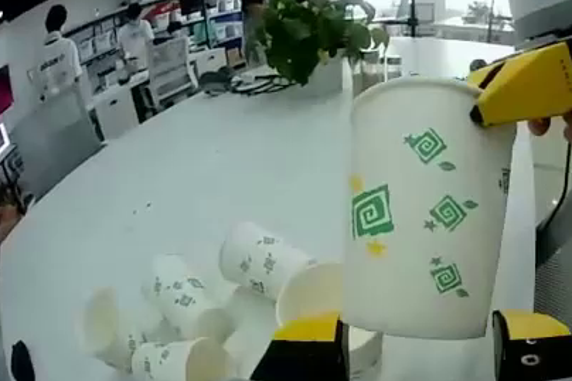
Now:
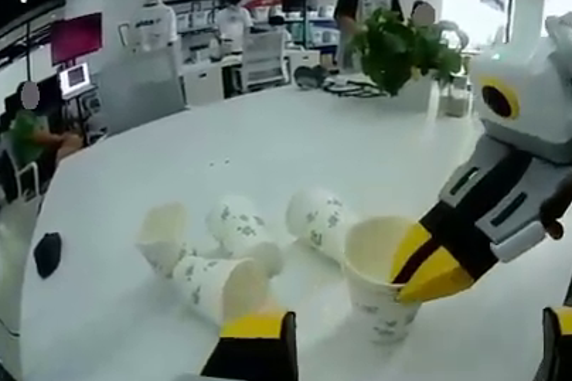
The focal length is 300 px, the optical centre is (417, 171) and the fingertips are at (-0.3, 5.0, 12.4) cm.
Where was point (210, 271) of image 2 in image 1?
[166, 363]
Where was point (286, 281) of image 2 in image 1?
[242, 339]
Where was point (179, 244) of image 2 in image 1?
[125, 338]
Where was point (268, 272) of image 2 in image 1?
[221, 338]
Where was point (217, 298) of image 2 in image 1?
out of view
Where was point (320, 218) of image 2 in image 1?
[255, 265]
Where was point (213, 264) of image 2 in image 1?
[166, 353]
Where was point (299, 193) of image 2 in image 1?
[227, 240]
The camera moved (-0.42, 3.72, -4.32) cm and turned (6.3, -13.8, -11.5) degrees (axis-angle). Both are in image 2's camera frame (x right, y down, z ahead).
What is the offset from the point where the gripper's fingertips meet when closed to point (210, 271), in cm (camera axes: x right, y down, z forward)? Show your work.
Match in image 1: (166, 363)
Lens distortion: too large to triangulate
Depth ≈ 19.7 cm
Right of the camera ≈ -17.5 cm
Down from the camera ≈ 8.4 cm
Offset = (right, down, depth) - fingertips = (-17.5, 8.4, 19.7) - (-0.3, 5.0, 12.4) = (-17.2, 3.4, 7.3) cm
Would closing now pinch that exact spot? no
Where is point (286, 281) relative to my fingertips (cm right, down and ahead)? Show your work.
Match in image 1: (242, 339)
Lens distortion: too large to triangulate
Depth ≈ 28.2 cm
Right of the camera ≈ -14.0 cm
Down from the camera ≈ 11.6 cm
Offset = (right, down, depth) - fingertips = (-14.0, 11.6, 28.2) - (-0.3, 5.0, 12.4) = (-13.7, 6.6, 15.8) cm
Would closing now pinch that exact spot? no
